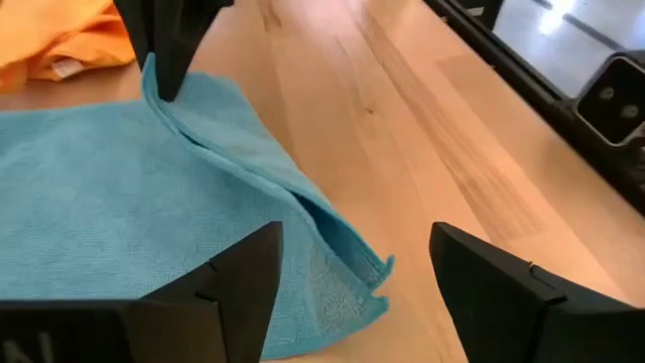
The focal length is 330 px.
- side-to-side offset of the teal-blue microfiber towel at (x=144, y=180) from fingertips
- 13.3 cm to the left.
- how far left right up down to get on the cloth at (x=63, y=35)
- 26.0 cm to the left; 8.4 cm up.
- Tool tip moves 7 cm along its heading. Still short of the teal-blue microfiber towel at (x=144, y=180) afterwards?
- Yes.
- How far must I push the gripper forward so the fingertips line up with the cloth at (x=63, y=35)?
- 23.9 cm.
